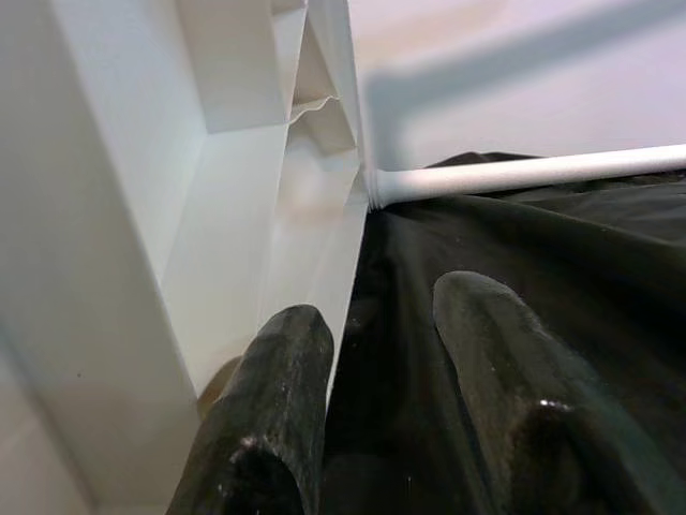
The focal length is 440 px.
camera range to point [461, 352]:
0.079 meters.
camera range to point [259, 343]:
0.075 meters.
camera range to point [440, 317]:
0.095 meters.
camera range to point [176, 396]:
0.084 meters.
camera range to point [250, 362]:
0.070 meters.
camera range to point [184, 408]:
0.084 meters.
